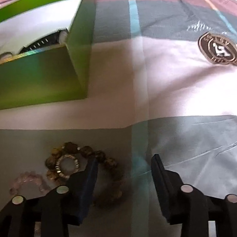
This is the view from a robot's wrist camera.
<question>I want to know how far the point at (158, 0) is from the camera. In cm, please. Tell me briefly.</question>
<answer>Roughly 26 centimetres.</answer>
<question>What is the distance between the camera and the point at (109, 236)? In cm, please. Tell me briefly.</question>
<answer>About 10 centimetres from the camera.</answer>
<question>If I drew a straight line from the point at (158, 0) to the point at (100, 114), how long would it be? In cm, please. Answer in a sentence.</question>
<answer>My estimate is 29 centimetres.</answer>
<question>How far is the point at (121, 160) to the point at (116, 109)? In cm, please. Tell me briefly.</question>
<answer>Approximately 5 centimetres.</answer>
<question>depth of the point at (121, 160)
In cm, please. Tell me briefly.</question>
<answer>Approximately 13 centimetres.</answer>
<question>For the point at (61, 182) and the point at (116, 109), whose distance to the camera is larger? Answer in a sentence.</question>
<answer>I'd go with the point at (116, 109).</answer>
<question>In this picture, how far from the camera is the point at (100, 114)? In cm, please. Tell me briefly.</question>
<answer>Approximately 15 centimetres.</answer>
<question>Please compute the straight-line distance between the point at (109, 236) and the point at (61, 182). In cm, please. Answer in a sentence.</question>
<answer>They're about 6 centimetres apart.</answer>
